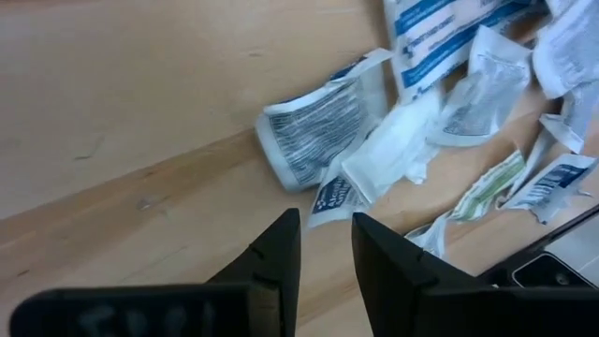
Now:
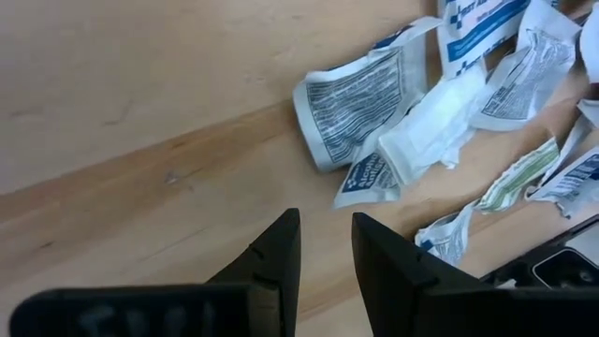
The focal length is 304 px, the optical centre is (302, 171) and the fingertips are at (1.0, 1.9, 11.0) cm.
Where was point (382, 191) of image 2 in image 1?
[352, 208]
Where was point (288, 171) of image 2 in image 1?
[258, 194]
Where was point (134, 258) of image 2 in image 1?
[113, 280]
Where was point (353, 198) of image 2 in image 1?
[324, 217]
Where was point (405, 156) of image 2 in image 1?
[368, 177]
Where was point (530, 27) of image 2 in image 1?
[481, 53]
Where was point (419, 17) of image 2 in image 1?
[373, 49]
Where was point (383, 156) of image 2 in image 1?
[346, 178]
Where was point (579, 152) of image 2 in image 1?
[545, 162]
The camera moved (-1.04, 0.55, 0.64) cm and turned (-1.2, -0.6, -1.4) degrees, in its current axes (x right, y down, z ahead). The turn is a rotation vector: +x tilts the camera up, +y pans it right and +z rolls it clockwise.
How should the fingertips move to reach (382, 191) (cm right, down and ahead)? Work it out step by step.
Same point in image 1: (352, 208)
Lens distortion: small
Without the rotation = (352, 208) rotated by (1.2, 0.6, 1.4) degrees = (354, 203)
Shift in x = 354 - 382 = -28 px
Pixels from centre = 354 - 302 = 52 px
Depth = (focal length * move right - pixels from centre * move ahead) / shift = (304 * (-1.04) - 52 * 0.64) / (-28) = (-316.16 - 33.28) / (-28) = -349.44 / (-28) = 12.5 cm
Right of the camera = (x - centre x) * depth / focal length = (382 - 302) * 12.5 / 304 = 3.3 cm
Down from the camera = (y - centre y) * depth / focal length = (191 - 171) * 12.5 / 304 = 0.8 cm
Offset = (right, down, depth) - fingertips = (3.3, 0.8, 12.5) - (1.0, 1.9, 11.0) = (2.3, -1.1, 1.5) cm
Would the fingertips close on that exact spot? no
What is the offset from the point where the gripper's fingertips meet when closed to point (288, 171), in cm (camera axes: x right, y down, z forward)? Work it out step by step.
Same point in image 1: (258, 194)
Lens distortion: small
Without the rotation = (258, 194) rotated by (1.2, 0.6, 1.4) degrees = (261, 187)
Shift in x = 261 - 288 = -27 px
Pixels from centre = 261 - 302 = -41 px
Depth = (focal length * move right - pixels from centre * move ahead) / shift = (304 * (-1.04) - (-41) * 0.64) / (-27) = (-316.16 - (-26.24)) / (-27) = -289.92 / (-27) = 10.7 cm
Right of the camera = (x - centre x) * depth / focal length = (288 - 302) * 10.7 / 304 = -0.5 cm
Down from the camera = (y - centre y) * depth / focal length = (171 - 171) * 10.7 / 304 = 0.0 cm
Offset = (right, down, depth) - fingertips = (-0.5, 0.0, 10.7) - (1.0, 1.9, 11.0) = (-1.5, -1.9, -0.3) cm
Would the fingertips close on that exact spot? no
